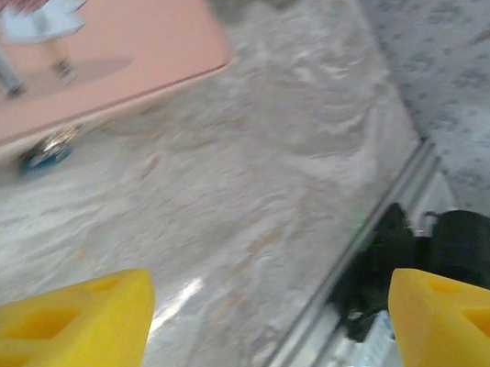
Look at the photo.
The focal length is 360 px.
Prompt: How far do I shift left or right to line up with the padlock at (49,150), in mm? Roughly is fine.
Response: Left 107 mm.

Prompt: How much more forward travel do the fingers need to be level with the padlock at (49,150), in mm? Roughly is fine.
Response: 89 mm.

